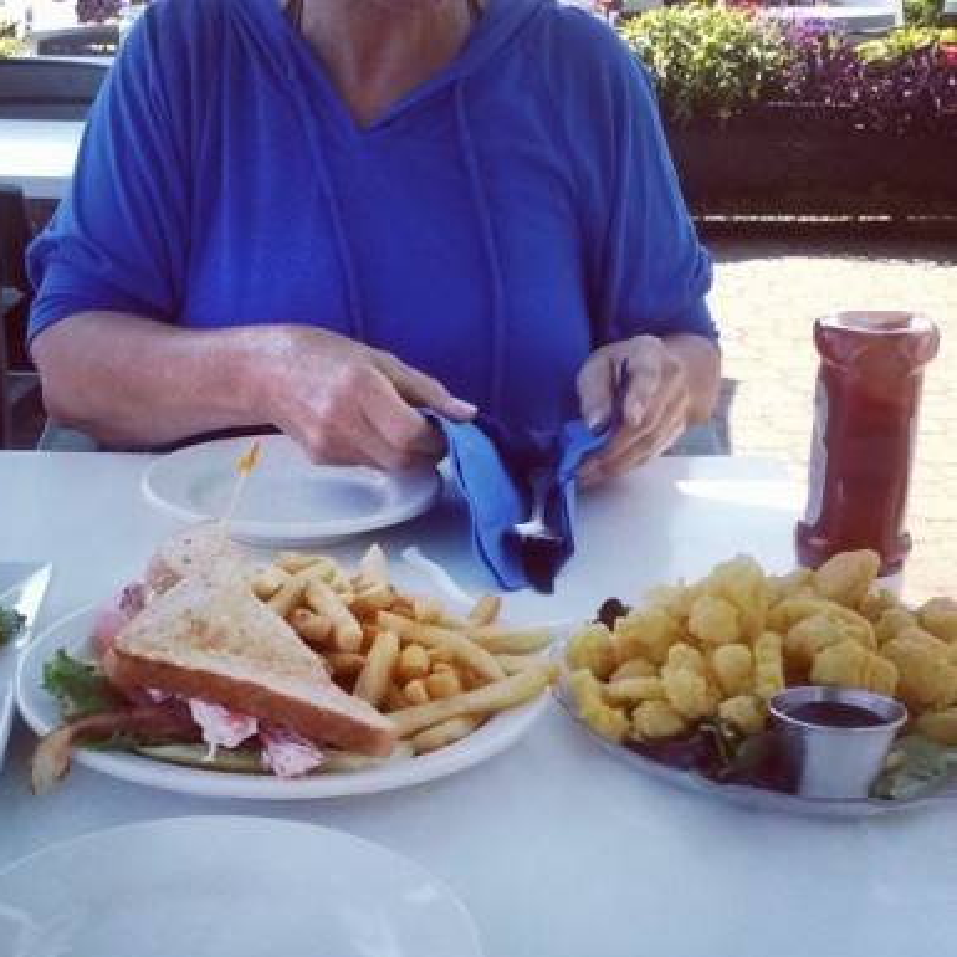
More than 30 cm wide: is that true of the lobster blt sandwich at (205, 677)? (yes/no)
no
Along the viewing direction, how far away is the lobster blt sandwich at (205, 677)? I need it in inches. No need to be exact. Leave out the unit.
39
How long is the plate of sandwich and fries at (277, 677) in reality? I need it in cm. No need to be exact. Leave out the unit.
24
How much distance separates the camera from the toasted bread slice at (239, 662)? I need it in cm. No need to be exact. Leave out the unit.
100
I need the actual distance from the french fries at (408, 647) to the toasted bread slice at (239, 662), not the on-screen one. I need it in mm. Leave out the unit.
97
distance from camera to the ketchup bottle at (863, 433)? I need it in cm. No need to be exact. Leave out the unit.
122
